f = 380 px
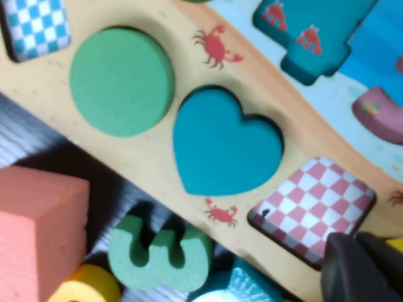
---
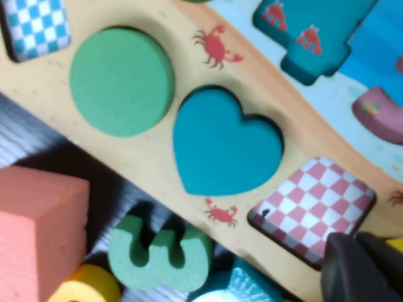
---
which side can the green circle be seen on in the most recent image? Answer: Left.
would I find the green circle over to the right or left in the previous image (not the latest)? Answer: Left.
